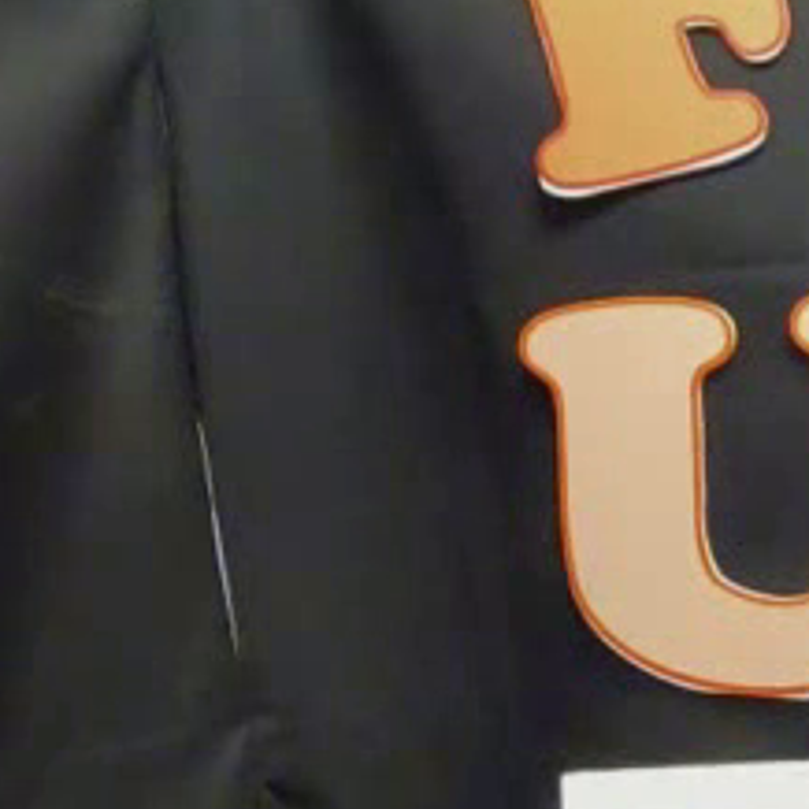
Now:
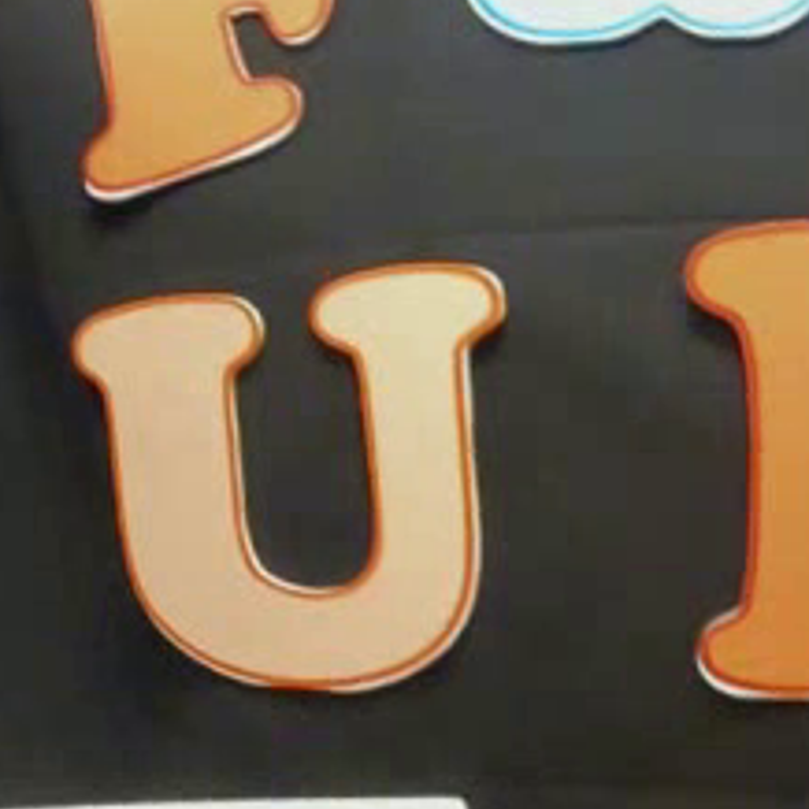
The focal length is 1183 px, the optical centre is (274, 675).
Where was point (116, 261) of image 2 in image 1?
[562, 260]
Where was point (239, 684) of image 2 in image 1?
[678, 690]
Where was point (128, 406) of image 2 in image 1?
[580, 404]
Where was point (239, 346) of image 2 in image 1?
[710, 350]
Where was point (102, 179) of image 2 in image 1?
[558, 177]
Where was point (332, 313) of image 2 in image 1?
out of view
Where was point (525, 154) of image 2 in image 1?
out of view
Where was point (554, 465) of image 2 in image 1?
out of view
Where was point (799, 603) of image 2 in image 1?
out of view
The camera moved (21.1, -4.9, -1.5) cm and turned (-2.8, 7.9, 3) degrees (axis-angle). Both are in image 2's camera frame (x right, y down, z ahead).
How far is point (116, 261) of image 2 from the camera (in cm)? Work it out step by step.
Match in image 1: (562, 260)
Lens distortion: too large to triangulate
Estimated depth ≈ 84.1 cm
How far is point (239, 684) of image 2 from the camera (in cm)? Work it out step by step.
Match in image 1: (678, 690)
Lens distortion: too large to triangulate
Estimated depth ≈ 87.2 cm
